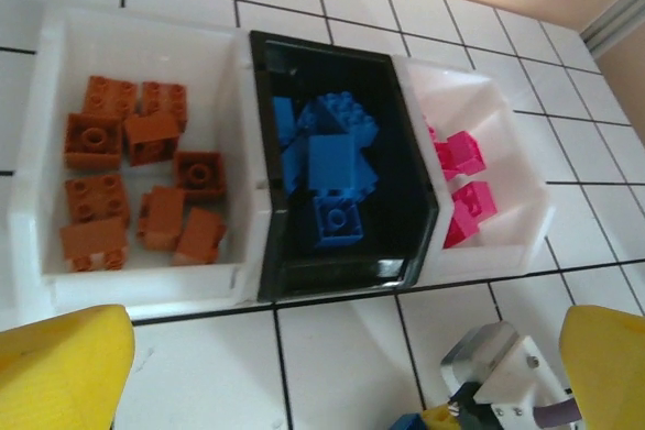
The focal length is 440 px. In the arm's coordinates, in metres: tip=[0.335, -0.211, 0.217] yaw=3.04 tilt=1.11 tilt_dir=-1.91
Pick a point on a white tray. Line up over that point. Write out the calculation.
White tray: pixel (117, 44)
Spot straight below the gripper: (187, 408)
Error right in the image ~ -0.094 m
Error up in the image ~ 0.202 m
Image right, in the arm's axes = (cos(yaw), sin(yaw)) = (cos(3.04), sin(3.04)) = (-0.995, 0.101)
Image up, in the arm's axes = (-sin(yaw), cos(yaw)) = (-0.101, -0.995)
Move = error right * image right + error up * image up = -0.094 * (-0.995, 0.101) + 0.202 * (-0.101, -0.995) = (0.073, -0.210) m
Target = tip + move = (0.335, -0.211) + (0.073, -0.210) = (0.408, -0.421) m
Distance to move = sqrt(0.073**2 + (-0.210)**2) = 0.222 m
Lined up before moving (within 0.02 m)? 0.222 >= 0.02, so no
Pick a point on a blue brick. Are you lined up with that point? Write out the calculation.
Blue brick: pixel (332, 152)
Spot straight below the gripper: (187, 408)
Error right in the image ~ 0.064 m
Error up in the image ~ 0.164 m
Image right, in the arm's axes = (cos(yaw), sin(yaw)) = (cos(3.04), sin(3.04)) = (-0.995, 0.101)
Image up, in the arm's axes = (-sin(yaw), cos(yaw)) = (-0.101, -0.995)
Move = error right * image right + error up * image up = 0.064 * (-0.995, 0.101) + 0.164 * (-0.101, -0.995) = (-0.080, -0.157) m
Target = tip + move = (0.335, -0.211) + (-0.080, -0.157) = (0.255, -0.368) m
Distance to move = sqrt((-0.080)**2 + (-0.157)**2) = 0.176 m
Lined up (within 0.02 m)? 0.176 >= 0.02, so no
